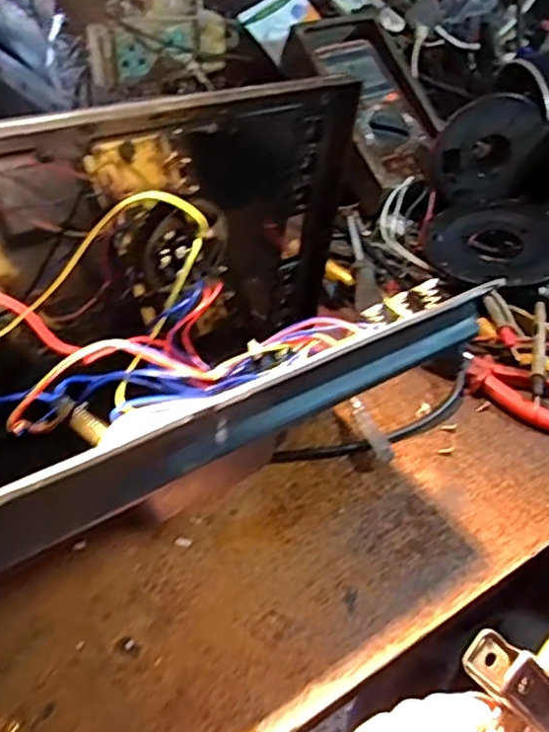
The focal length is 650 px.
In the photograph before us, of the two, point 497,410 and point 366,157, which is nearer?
point 497,410

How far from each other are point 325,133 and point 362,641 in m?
0.289

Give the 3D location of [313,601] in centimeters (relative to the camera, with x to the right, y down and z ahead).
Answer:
(2.1, 12.8, 35.5)

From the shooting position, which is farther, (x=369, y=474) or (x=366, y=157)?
(x=366, y=157)

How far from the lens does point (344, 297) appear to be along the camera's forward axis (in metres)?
0.574

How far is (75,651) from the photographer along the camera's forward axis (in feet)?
1.023

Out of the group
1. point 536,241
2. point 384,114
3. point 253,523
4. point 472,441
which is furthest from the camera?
point 384,114

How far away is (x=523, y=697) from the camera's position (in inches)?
9.86

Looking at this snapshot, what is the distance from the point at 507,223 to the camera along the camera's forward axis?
0.630 meters

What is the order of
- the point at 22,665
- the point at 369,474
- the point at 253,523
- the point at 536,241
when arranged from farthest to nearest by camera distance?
the point at 536,241 > the point at 369,474 > the point at 253,523 > the point at 22,665

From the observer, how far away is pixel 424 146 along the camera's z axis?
0.682m

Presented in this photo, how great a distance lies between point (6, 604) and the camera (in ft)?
1.062

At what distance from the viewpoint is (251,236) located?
60.3cm

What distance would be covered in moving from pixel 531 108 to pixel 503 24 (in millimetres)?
373

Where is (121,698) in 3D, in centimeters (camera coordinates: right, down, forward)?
(-7.1, 15.6, 30.0)

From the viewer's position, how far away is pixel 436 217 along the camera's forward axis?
635 mm

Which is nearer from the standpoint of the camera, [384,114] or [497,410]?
[497,410]

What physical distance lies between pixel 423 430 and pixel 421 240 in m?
0.239

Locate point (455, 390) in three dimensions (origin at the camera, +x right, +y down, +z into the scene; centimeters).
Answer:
(14.0, 1.9, 51.2)

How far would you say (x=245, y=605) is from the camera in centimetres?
34.7

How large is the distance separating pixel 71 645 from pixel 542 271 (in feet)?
1.512

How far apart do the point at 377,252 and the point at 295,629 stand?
1.238 feet

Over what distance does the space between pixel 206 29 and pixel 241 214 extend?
0.219 m
